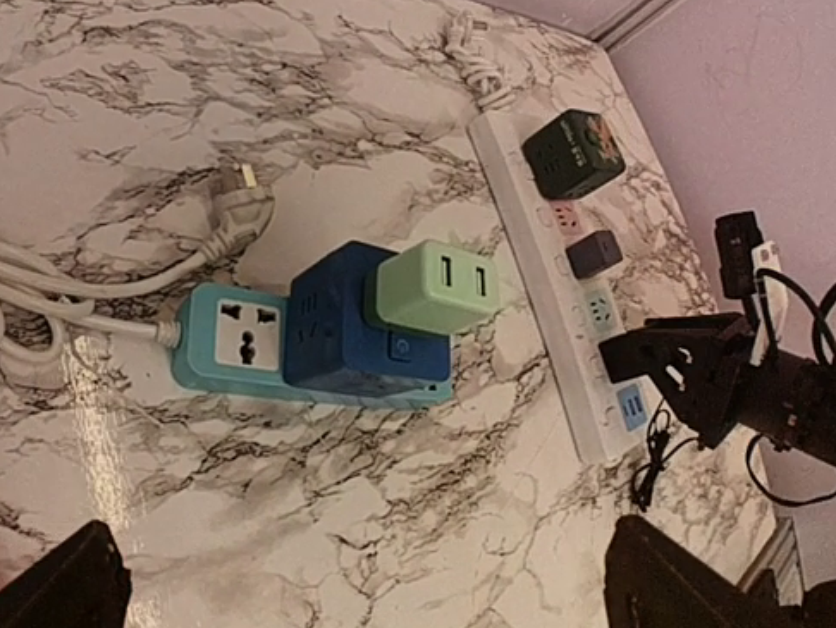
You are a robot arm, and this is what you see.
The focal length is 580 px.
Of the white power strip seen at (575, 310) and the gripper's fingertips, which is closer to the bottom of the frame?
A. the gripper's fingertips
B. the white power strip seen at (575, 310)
A

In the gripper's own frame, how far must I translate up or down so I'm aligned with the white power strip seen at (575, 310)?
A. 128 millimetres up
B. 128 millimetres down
B

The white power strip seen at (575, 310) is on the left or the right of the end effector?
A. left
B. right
B

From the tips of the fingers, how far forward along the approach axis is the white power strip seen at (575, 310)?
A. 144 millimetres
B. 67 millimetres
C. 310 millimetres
C

